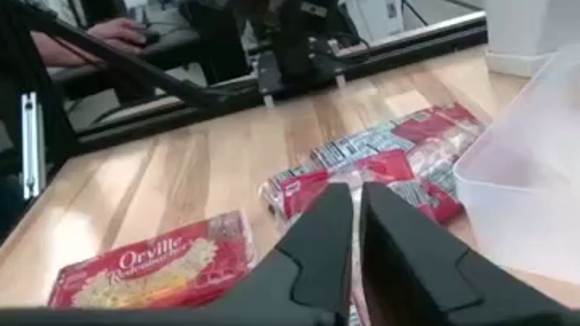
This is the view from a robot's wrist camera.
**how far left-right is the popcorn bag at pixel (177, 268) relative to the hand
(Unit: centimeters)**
11.0 centimeters left, more or less.

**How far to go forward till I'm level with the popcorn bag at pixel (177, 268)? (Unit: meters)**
It's 0.236 meters.

